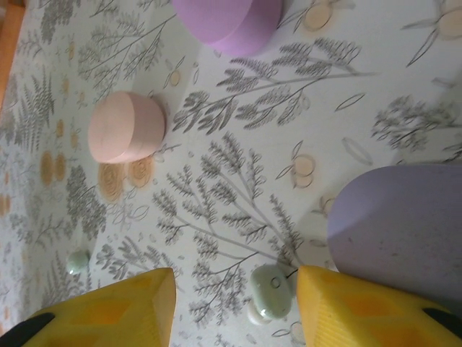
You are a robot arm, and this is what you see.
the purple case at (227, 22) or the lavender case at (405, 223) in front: the lavender case
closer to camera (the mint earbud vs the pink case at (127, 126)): the mint earbud
